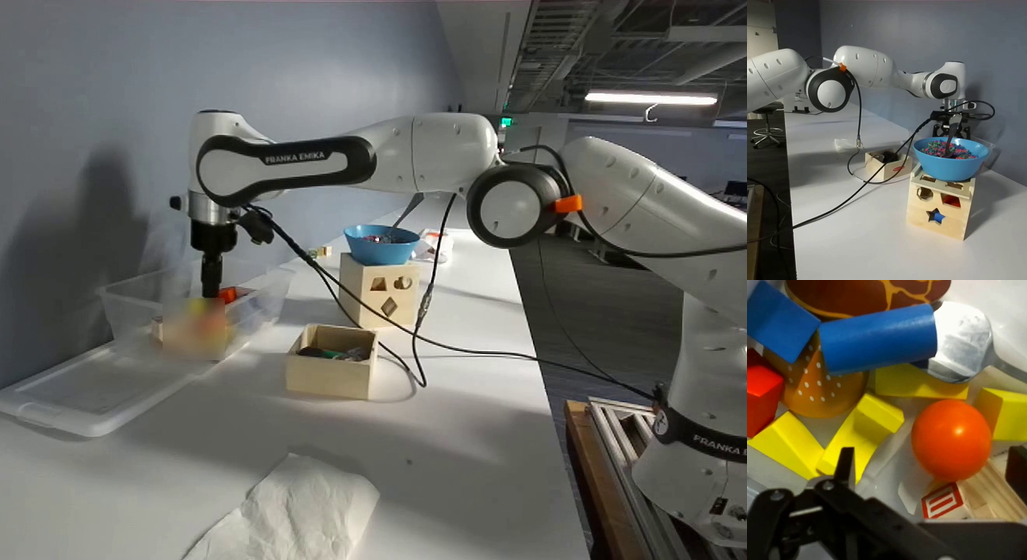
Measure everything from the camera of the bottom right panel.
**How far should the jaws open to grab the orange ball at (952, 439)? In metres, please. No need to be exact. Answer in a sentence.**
The physical width of the orange ball at (952, 439) comes out to 0.05 metres.

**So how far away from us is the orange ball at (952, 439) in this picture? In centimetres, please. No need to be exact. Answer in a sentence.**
The distance from the camera to the orange ball at (952, 439) is 16 centimetres.

